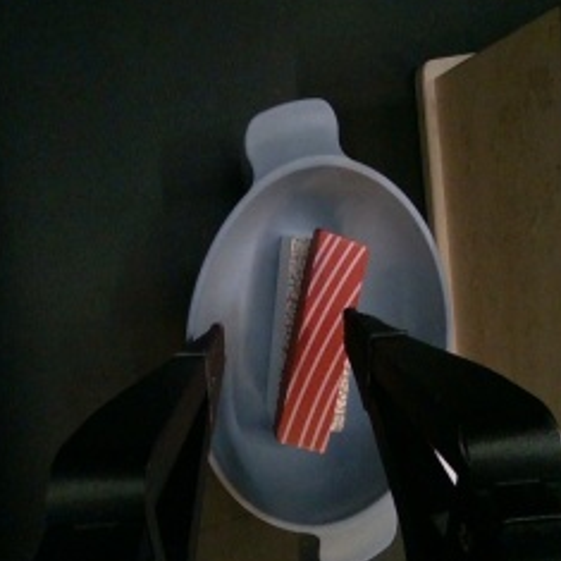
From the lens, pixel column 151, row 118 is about 0.20 meters away.
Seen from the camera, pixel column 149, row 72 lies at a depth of 0.20 meters.
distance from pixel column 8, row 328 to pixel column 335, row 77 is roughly 0.21 meters
